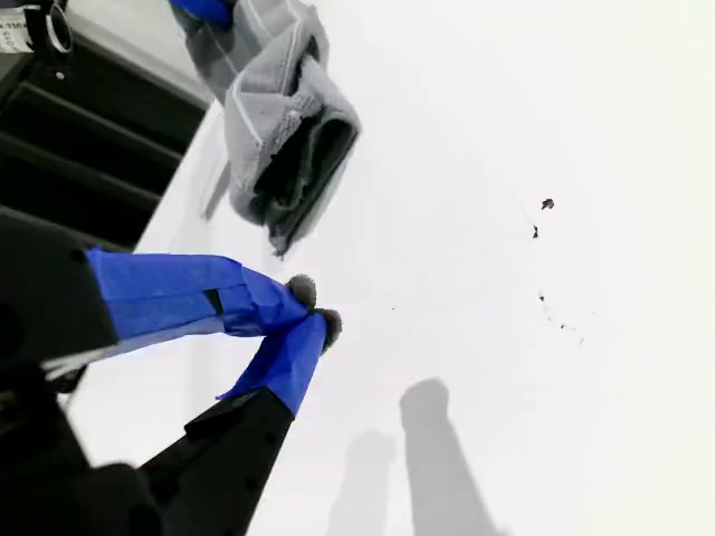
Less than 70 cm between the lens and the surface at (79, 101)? No
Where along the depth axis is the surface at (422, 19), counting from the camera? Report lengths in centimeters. 23.8 cm
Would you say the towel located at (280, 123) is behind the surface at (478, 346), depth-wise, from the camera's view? Yes
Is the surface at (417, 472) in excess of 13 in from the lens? No
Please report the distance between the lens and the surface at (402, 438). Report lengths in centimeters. 15.5 cm
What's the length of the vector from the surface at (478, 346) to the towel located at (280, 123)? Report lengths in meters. 0.158 m
